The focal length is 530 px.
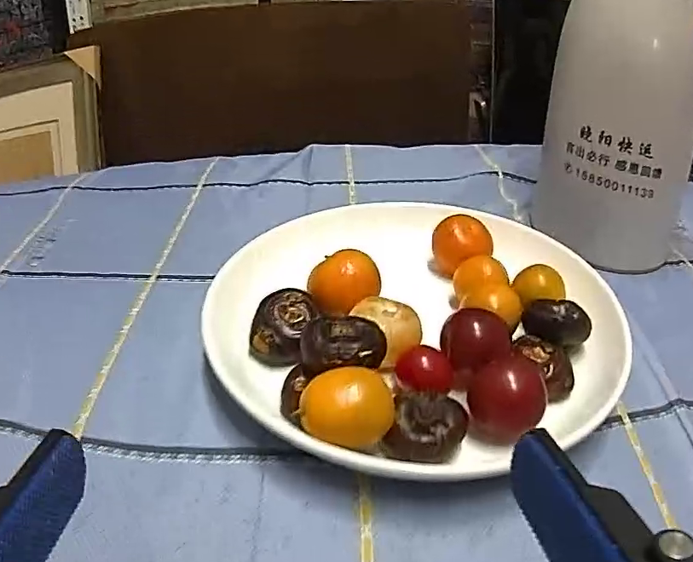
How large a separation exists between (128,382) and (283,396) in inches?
4.26

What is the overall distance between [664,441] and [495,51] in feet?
3.184

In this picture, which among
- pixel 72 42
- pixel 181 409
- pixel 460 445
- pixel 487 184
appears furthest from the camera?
pixel 72 42

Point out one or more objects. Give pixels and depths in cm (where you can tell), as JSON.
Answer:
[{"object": "tall grey thermos jug", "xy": [620, 88], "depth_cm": 33.7}, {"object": "white plate", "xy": [591, 296]}]

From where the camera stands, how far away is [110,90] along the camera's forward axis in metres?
1.032

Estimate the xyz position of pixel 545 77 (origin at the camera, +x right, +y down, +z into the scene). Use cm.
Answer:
(45.2, -45.4, 105.5)

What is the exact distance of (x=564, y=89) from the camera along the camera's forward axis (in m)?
0.380

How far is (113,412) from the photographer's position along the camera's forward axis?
0.894ft

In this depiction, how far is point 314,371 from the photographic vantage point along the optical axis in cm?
25.1

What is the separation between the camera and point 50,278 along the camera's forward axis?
1.272 feet

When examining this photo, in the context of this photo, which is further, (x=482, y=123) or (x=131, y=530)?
(x=482, y=123)

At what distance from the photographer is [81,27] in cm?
99.3

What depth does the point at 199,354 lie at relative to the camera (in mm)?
317

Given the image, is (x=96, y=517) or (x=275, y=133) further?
(x=275, y=133)

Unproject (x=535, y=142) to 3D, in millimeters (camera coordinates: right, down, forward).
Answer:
(442, -319, 1133)

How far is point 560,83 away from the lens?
385 mm

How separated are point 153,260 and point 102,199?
6.30 inches

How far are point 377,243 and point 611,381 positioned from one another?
207 millimetres
